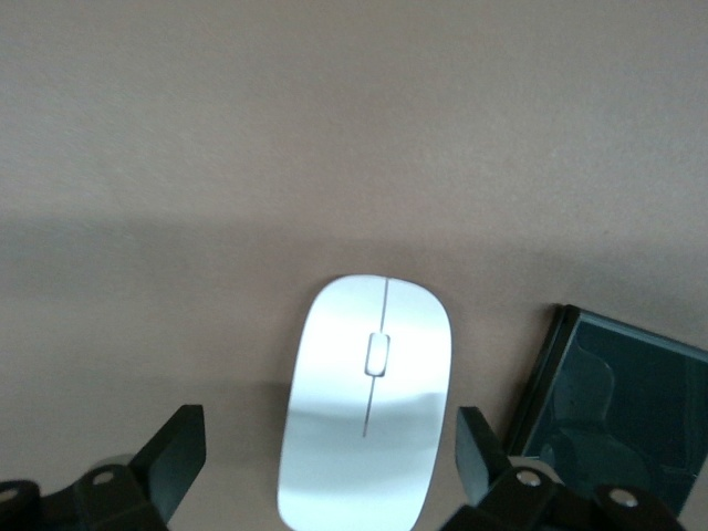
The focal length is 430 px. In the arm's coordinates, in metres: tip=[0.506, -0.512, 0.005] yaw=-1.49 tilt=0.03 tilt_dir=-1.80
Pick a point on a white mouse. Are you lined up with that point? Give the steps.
White mouse: pixel (368, 415)
Where the gripper would land: (330, 432)
Offset right in the picture ≈ 0.014 m
Offset up in the picture ≈ 0.015 m
Picture right, in the arm's axes = (cos(yaw), sin(yaw)) = (cos(-1.49), sin(-1.49)) = (0.081, -0.997)
Picture up, in the arm's axes = (-sin(yaw), cos(yaw)) = (0.997, 0.081)
Move = offset right × picture right + offset up × picture up = 0.014 × (0.081, -0.997) + 0.015 × (0.997, 0.081) = (0.016, -0.013) m
New position = tip + move = (0.506, -0.512) + (0.016, -0.013) = (0.522, -0.525) m
Distance to move = √(0.016² + (-0.013)²) = 0.021 m
Lined up (within 0.02 m)? 0.021 ≥ 0.02, so no
